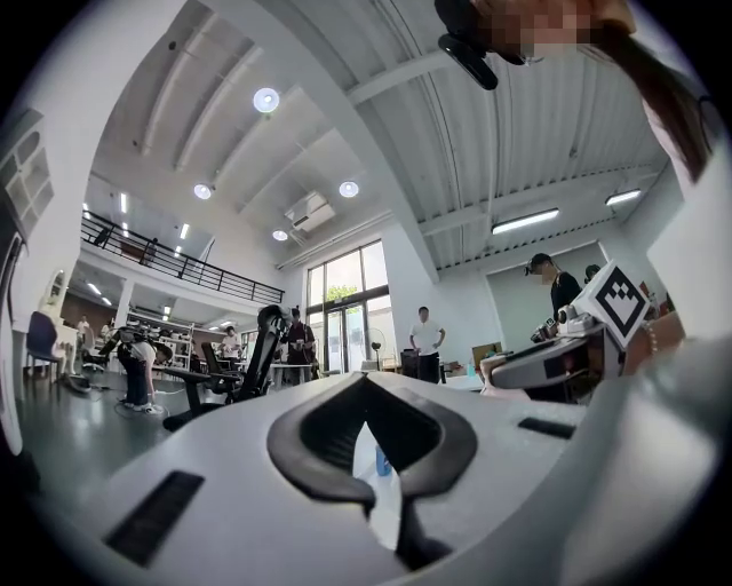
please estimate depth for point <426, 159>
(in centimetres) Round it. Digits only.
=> 158
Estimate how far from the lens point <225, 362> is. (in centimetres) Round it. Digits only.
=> 327
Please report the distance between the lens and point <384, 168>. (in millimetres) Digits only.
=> 1460
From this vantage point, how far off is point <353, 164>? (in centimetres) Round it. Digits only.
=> 442
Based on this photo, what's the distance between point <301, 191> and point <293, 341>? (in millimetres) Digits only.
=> 5043
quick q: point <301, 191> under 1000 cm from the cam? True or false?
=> True
